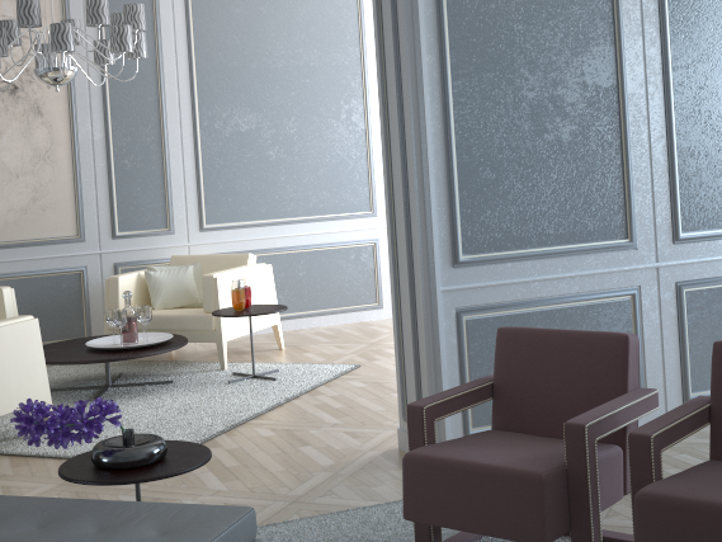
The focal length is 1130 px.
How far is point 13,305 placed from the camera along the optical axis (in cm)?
661

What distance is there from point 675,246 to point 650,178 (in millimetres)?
305

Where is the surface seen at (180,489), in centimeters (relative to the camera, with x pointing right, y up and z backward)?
(-66, -80, -424)

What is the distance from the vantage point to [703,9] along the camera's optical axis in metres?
4.61

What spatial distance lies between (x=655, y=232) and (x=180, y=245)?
3.83 metres

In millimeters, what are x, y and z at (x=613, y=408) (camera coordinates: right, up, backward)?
(677, -365, -3065)

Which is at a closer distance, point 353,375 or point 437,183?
point 437,183

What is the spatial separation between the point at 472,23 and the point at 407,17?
26 cm

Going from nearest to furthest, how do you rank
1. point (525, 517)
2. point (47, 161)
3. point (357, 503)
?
point (525, 517), point (357, 503), point (47, 161)

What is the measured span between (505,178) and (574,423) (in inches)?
62.2

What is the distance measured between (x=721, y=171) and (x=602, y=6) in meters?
0.88

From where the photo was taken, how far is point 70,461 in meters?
3.17

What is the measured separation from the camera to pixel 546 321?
4441 mm

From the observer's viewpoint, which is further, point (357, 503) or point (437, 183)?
point (437, 183)

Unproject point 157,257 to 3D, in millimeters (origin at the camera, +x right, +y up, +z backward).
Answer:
(-1356, 95, -7530)

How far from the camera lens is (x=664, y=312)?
4.64 metres

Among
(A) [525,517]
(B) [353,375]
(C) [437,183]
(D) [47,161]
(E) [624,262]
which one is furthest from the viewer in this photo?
(D) [47,161]

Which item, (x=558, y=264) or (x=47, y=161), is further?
(x=47, y=161)

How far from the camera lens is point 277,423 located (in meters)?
5.18

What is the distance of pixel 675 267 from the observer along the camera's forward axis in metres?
4.64

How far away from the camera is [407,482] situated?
124 inches

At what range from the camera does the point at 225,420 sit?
207 inches

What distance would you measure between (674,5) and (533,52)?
2.28 feet
